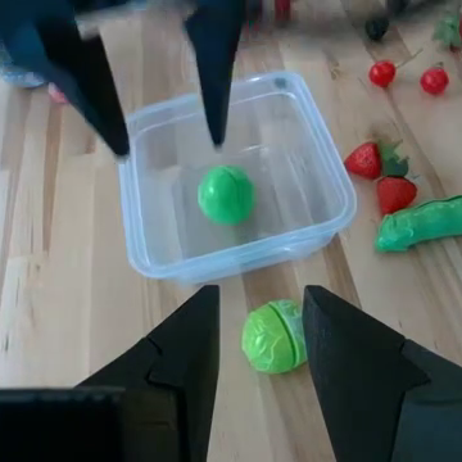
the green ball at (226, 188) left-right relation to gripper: left
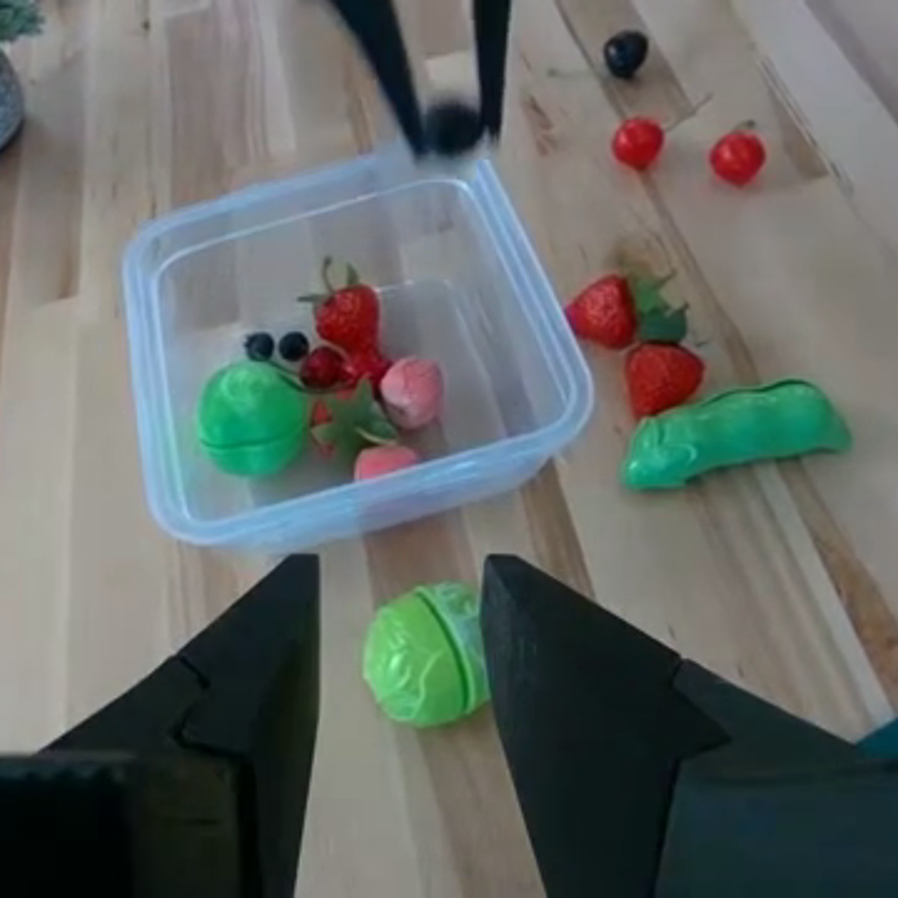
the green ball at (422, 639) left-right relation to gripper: right
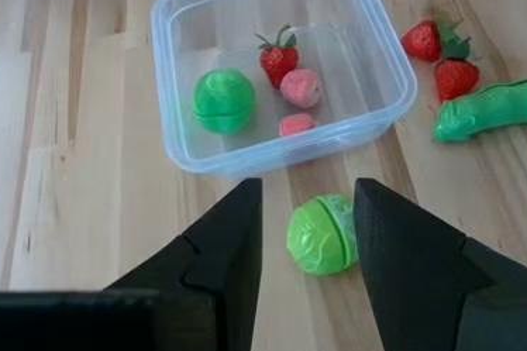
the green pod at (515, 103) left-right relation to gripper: right
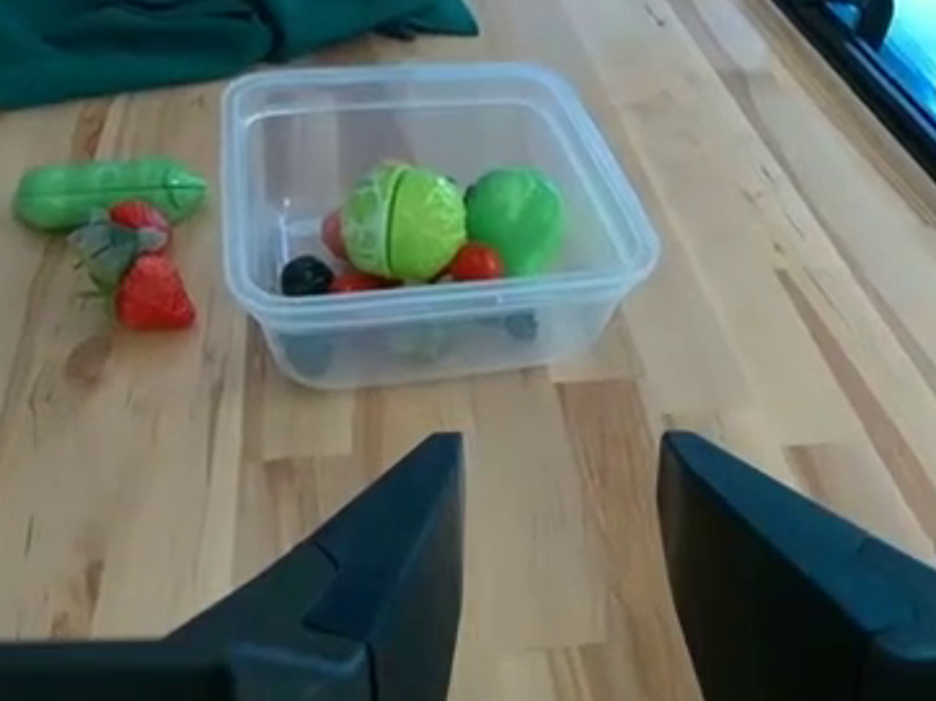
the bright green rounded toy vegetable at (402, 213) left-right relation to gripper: left
